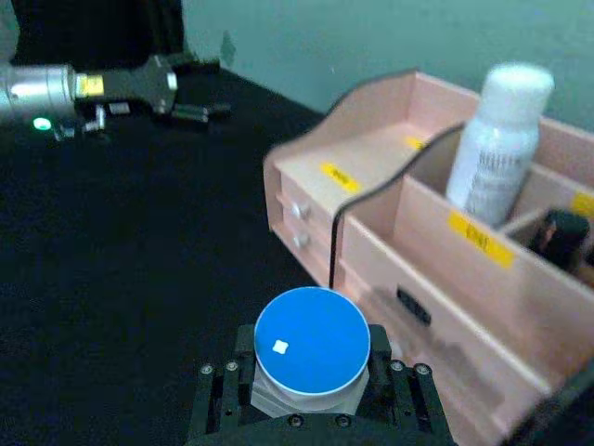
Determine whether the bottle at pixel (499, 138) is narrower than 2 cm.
no
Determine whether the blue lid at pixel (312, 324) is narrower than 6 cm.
yes
